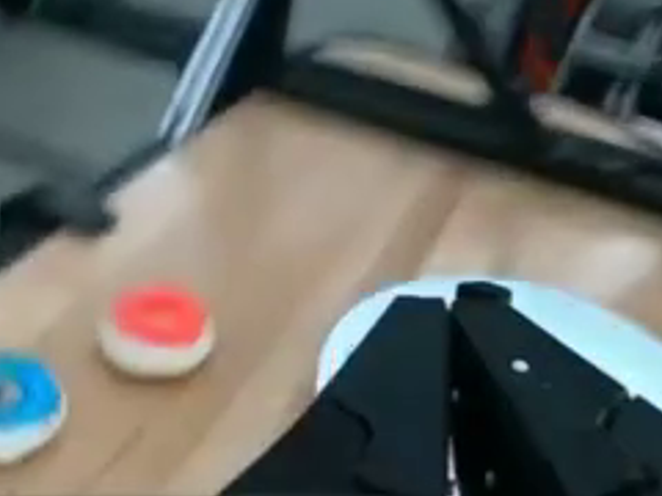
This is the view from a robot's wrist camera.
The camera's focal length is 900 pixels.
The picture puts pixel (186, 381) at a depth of 0.399 m.
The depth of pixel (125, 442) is 0.362 m.
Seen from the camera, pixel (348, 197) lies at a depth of 0.566 m.
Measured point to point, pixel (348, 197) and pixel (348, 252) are 0.064 m apart.
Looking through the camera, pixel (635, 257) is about 0.562 m away.
